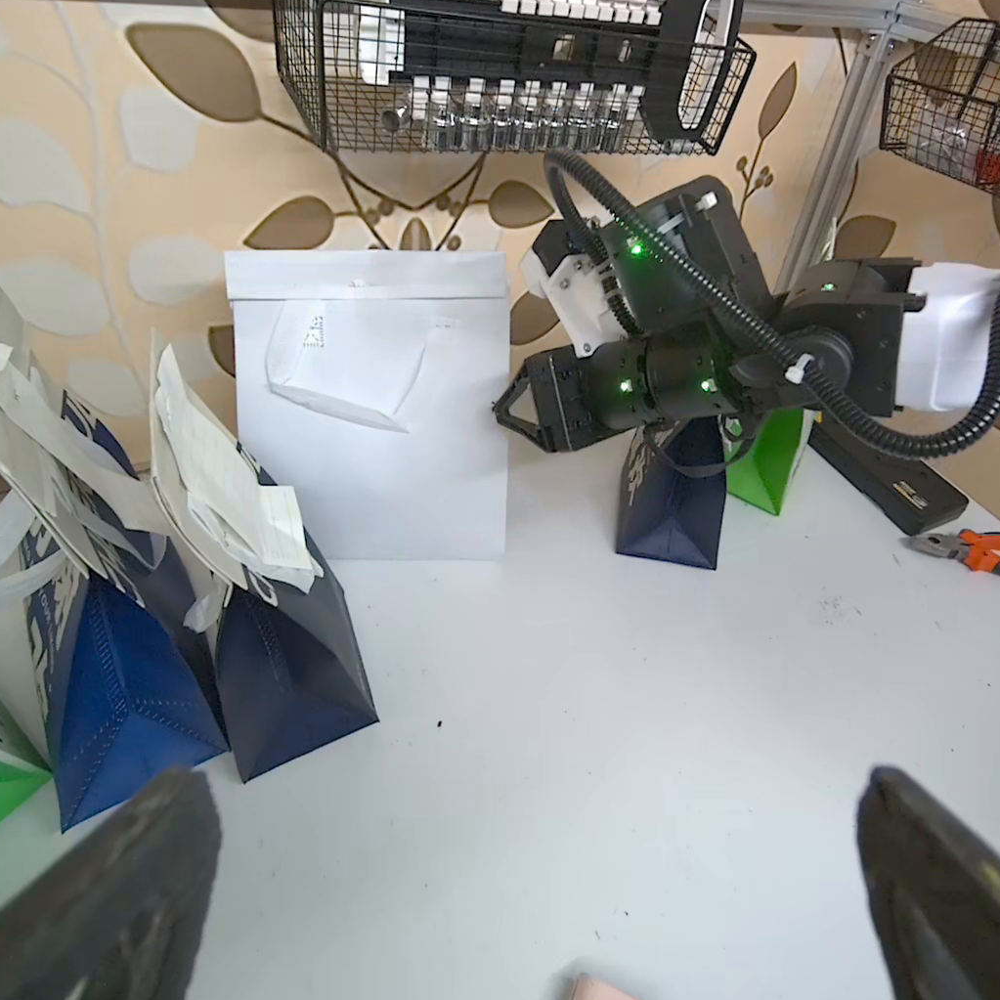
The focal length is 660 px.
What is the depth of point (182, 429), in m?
0.356
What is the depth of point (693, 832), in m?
0.458
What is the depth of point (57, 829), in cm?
41.7
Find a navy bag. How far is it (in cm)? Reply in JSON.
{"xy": [671, 511], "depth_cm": 61.2}
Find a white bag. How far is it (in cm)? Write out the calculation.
Position in the image: (371, 336)
Endpoints: (367, 251), (367, 558)
Apparent size = 558 - 251 = 307 px
Real size ≈ 25.6 cm
Depth = focal length × real size / apparent size = 660 × 25.6 / 307 = 55.0 cm
